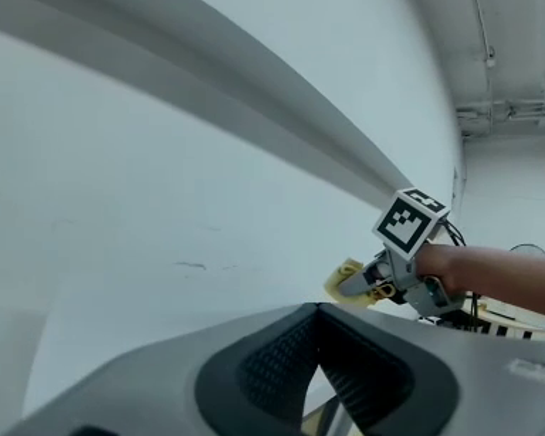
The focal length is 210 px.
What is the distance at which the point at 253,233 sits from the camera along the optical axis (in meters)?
0.62

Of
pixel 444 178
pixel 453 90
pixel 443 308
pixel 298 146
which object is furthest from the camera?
pixel 453 90

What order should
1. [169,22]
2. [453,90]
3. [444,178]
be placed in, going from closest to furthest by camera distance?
[169,22] < [444,178] < [453,90]

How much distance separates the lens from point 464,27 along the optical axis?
1.03 metres

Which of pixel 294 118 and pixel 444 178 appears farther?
pixel 444 178

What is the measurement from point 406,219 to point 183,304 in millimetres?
530

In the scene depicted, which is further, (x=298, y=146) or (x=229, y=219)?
(x=298, y=146)

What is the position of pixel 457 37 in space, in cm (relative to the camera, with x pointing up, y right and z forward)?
(176.8, 172.5, 116.9)

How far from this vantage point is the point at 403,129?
2.804ft

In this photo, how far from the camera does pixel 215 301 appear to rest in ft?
1.87

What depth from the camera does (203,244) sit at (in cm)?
54.1

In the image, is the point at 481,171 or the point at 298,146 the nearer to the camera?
the point at 298,146

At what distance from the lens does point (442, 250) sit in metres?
0.22

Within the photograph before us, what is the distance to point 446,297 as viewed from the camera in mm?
208

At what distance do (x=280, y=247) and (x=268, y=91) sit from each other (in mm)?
480

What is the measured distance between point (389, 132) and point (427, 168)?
0.67 meters

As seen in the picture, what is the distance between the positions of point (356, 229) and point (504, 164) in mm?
3540

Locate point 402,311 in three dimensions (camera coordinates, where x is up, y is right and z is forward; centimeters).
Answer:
(-84.8, 109.8, 157.9)

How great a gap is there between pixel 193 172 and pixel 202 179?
0.089 ft

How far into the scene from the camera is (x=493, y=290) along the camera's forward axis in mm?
166

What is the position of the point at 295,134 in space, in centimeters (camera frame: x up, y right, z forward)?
(27.8, 7.3, 67.5)

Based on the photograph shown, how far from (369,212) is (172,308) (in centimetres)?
94.1

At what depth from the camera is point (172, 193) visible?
484 mm
